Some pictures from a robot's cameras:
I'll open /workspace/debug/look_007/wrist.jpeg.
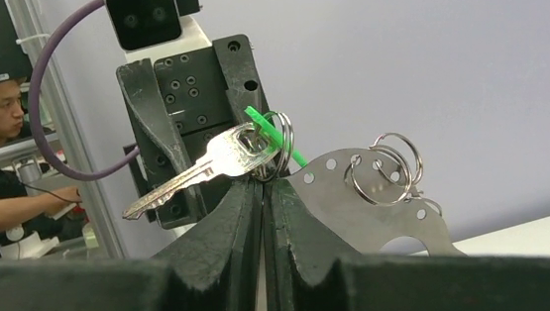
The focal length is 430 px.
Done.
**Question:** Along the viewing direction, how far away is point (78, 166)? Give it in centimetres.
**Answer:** Roughly 73.9 cm.

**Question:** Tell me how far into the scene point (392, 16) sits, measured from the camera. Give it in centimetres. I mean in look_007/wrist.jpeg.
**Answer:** Roughly 69.4 cm from the viewpoint.

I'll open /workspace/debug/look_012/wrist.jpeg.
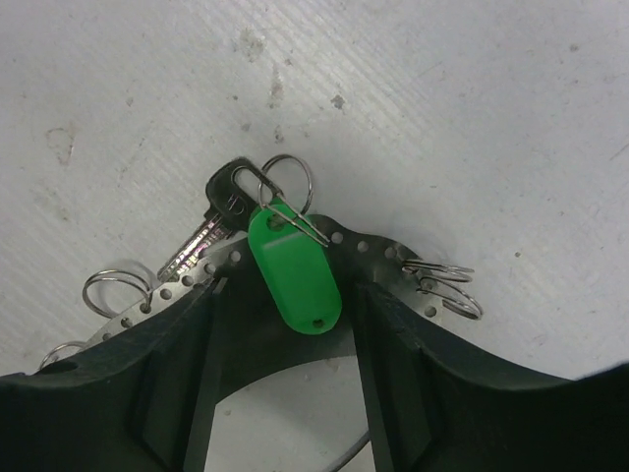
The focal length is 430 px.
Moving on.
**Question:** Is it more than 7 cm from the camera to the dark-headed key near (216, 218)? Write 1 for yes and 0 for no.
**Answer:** 1

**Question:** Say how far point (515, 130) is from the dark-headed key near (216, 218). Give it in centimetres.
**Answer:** 10.4 cm or so.

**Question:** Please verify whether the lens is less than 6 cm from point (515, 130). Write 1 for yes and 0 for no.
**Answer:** 0

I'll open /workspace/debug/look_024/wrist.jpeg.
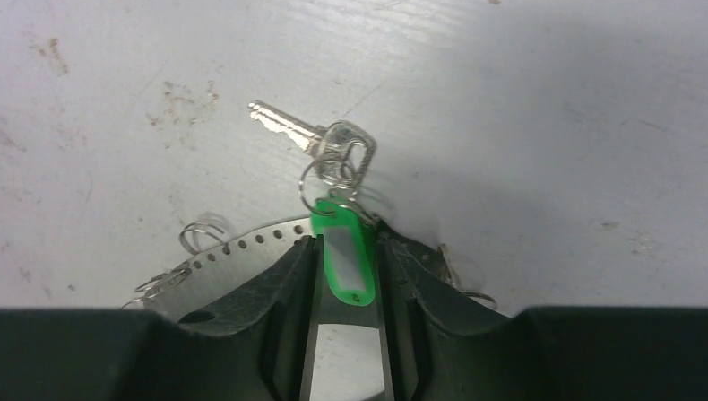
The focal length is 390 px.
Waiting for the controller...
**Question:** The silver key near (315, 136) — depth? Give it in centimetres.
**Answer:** Around 15.4 cm.

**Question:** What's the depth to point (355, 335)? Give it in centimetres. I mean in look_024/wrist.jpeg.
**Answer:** It's about 18.1 cm away.

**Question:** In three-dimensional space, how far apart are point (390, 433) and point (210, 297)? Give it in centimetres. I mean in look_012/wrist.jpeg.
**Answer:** About 6.1 cm.

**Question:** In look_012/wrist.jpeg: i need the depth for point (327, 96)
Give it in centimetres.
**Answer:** Depth: 14.0 cm.

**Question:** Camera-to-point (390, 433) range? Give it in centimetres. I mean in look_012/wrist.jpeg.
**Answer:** Point (390, 433) sits about 10.1 cm away.

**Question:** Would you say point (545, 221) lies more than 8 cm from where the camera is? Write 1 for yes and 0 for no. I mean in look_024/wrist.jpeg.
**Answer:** 1

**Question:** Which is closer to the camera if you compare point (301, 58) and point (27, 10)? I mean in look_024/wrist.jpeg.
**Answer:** Point (301, 58).

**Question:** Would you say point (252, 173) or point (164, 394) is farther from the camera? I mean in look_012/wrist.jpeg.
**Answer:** I'd go with point (252, 173).

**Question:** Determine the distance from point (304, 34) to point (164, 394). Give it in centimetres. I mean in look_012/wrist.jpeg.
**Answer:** ~11.2 cm

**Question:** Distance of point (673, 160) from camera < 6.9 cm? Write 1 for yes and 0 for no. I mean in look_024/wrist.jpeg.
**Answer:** 0

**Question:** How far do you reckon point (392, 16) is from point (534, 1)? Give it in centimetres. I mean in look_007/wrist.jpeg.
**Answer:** Roughly 23.2 cm.

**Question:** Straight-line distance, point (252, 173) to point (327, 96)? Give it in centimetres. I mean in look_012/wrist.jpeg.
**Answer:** My estimate is 3.6 cm.

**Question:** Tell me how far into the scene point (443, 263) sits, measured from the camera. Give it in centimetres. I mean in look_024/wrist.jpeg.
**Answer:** Its depth is about 15.7 cm.

